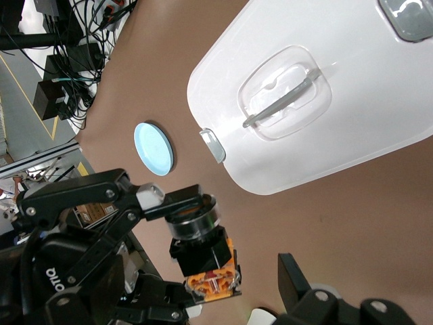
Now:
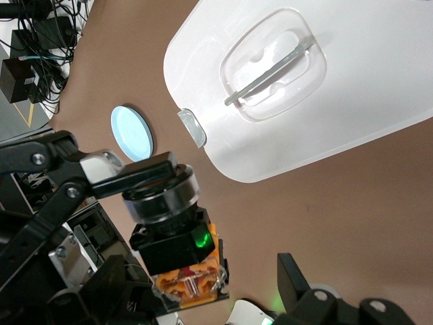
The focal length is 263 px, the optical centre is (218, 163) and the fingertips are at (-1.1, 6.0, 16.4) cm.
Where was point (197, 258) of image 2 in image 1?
[218, 265]
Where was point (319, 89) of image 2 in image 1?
[326, 113]
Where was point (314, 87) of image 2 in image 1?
[321, 111]
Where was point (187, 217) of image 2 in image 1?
[212, 235]
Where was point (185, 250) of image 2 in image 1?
[210, 259]
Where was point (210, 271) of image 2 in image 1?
[227, 274]
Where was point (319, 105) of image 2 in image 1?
[327, 127]
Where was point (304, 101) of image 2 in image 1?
[313, 123]
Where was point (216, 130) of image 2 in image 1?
[234, 147]
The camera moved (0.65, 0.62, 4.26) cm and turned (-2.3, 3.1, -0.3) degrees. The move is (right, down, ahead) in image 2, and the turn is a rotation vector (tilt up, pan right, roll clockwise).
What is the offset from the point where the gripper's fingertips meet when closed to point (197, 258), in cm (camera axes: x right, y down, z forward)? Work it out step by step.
In image 1: (218, 265)
Lens distortion: small, but there's too little parallax to triangulate reliably
Depth ~ 17.7 cm
Right of the camera = (x - centre x) * depth / focal length = (197 - 218) * 17.7 / 263 = -1.4 cm
Down from the camera = (y - centre y) * depth / focal length = (258 - 163) * 17.7 / 263 = 6.4 cm
From the fingertips = (right, down, depth) - fingertips = (-1.4, 6.4, 17.7) - (-1.1, 6.0, 16.4) = (-0.3, 0.4, 1.3) cm
If I closed now, would that point be between the fingertips? maybe
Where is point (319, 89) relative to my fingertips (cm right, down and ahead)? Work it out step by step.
In image 1: (326, 113)
Lens distortion: small
With the camera's turn undone = (326, 113) rotated by (2.3, -3.1, 0.3) degrees = (311, 104)
Parallax in y = 104 - 89 = 15 px
Pixels from centre = 104 - 163 = -59 px
Depth = (focal length * move down - pixels from centre * move ahead) / parallax = (263 * 0.62 - (-59) * 4.26) / 15 = (163.06 - (-251.34)) / 15 = 414.4 / 15 = 27.6 cm
Right of the camera ~ 10.8 cm
Down from the camera ~ -7.9 cm
From the fingertips = (right, down, depth) - fingertips = (10.8, -7.9, 27.6) - (-1.1, 6.0, 16.4) = (11.9, -13.9, 11.2) cm
If I closed now, would that point be between the fingertips? no
